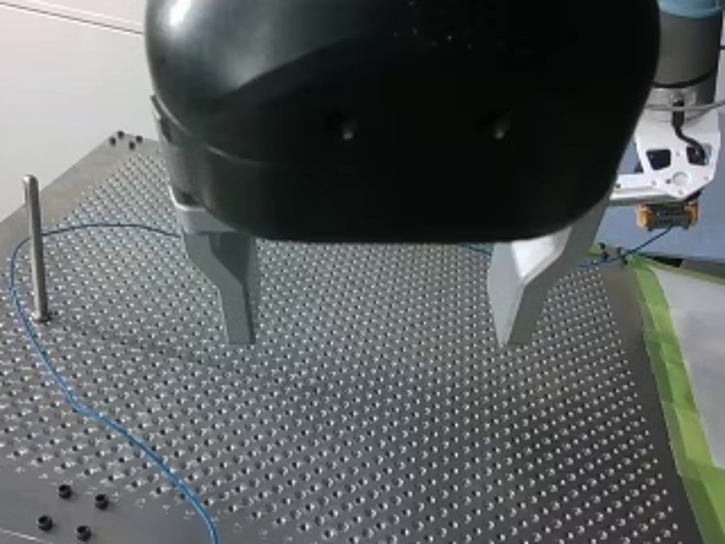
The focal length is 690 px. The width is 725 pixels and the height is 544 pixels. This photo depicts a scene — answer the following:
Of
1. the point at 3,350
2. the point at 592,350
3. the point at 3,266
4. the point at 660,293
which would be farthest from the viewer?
the point at 660,293

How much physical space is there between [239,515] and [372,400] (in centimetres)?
19.4

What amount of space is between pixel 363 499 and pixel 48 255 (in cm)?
46.7

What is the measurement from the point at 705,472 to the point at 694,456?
0.068 ft

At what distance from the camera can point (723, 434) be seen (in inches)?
30.07

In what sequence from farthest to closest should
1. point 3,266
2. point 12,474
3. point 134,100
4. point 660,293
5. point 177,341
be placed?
point 134,100 → point 660,293 → point 3,266 → point 177,341 → point 12,474

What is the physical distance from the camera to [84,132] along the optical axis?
1.613 metres

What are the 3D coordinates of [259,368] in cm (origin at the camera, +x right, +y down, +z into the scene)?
(-10.4, 9.7, 68.9)

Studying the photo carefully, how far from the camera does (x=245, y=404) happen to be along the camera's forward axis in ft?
2.107

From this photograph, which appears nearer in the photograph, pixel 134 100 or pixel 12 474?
pixel 12 474

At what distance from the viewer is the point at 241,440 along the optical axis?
1.985 feet

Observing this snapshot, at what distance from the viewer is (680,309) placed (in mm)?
972

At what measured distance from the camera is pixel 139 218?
0.884 meters

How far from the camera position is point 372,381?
708mm

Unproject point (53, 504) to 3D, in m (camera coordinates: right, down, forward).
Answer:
(-0.236, 0.178, 0.512)

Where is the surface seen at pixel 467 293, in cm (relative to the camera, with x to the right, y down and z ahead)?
(13.5, 2.8, 89.1)

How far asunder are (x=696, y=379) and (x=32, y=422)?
72.9cm

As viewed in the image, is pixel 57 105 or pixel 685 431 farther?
pixel 57 105

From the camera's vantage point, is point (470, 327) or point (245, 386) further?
point (470, 327)

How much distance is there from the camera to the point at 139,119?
5.177ft

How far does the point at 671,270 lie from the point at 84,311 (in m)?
0.838

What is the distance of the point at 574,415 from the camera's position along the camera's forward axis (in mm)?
730

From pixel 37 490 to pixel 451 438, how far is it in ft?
1.205
